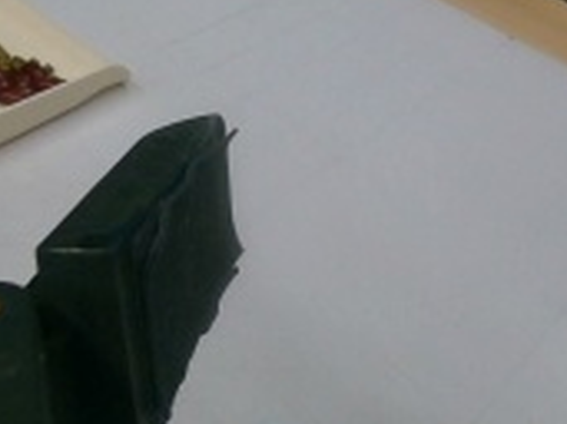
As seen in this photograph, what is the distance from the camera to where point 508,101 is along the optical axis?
366mm

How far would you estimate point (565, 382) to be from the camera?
0.26m

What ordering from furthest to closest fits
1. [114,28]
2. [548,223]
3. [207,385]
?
[114,28]
[548,223]
[207,385]

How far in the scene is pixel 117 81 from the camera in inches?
14.02

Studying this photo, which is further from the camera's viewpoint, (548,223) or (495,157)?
(495,157)

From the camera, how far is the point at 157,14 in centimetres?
40.7

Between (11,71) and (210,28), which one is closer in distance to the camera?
(11,71)

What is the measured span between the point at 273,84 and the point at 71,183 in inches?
4.32

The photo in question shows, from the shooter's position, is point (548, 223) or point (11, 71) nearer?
point (548, 223)

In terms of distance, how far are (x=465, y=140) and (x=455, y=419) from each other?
14.6cm

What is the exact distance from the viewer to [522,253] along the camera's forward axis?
29.6 cm

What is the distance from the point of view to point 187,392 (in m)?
0.26

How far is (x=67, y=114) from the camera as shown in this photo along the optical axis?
348 mm

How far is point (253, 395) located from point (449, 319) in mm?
78

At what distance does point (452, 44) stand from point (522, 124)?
0.07 m

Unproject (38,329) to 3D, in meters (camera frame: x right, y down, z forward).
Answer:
(-0.021, 0.010, 0.070)

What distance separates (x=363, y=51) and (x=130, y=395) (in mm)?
338

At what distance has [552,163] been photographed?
33.4 centimetres

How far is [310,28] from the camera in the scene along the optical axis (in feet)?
1.32

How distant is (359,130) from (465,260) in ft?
0.29

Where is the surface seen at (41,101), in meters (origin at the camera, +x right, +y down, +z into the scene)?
(-0.104, -0.049, 0.331)

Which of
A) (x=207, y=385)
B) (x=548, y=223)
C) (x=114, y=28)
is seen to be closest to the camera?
(x=207, y=385)

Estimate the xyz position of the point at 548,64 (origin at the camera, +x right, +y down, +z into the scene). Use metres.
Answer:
(0.151, -0.084, 0.388)
